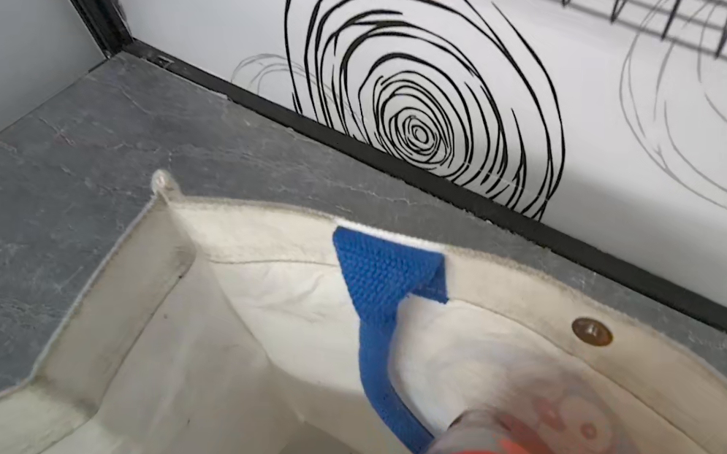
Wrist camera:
Question: Give me the depth of pixel (x=565, y=149). In metres, please. Reply in plain English.
Answer: The estimated depth of pixel (x=565, y=149) from the camera is 0.396 m.

Question: Estimate depth: pixel (x=9, y=315). In metres, please. Reply in plain English.
Answer: Seen from the camera, pixel (x=9, y=315) lies at a depth of 0.469 m.

Question: Tell me the distance from the viewpoint to pixel (x=441, y=31). In metres, please. Reply in plain English.
Answer: The camera sees pixel (x=441, y=31) at a depth of 0.404 m.

Question: Please identify which of pixel (x=59, y=371) and pixel (x=425, y=150) is nearest the camera. Reply in plain English.
Answer: Of the two, pixel (x=59, y=371) and pixel (x=425, y=150), the one nearest the camera is pixel (x=59, y=371).

Question: Give the depth of pixel (x=93, y=36) relative to the camera. In metres, please. Reply in plain English.
Answer: The camera's distance to pixel (x=93, y=36) comes out to 0.694 m.

Question: How far is pixel (x=726, y=59) from where the picture was taken? In metres, please. Reply in plain English.
Answer: Seen from the camera, pixel (x=726, y=59) lies at a depth of 0.267 m.

